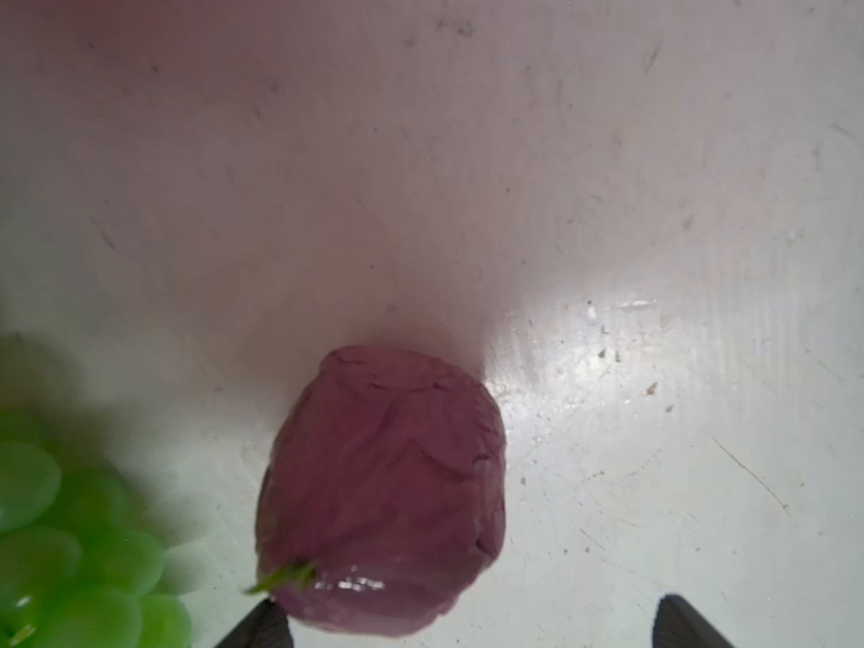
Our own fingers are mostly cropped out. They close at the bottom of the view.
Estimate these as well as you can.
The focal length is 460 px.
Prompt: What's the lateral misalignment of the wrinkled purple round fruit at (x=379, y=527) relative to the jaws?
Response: Maybe 0.017 metres to the left.

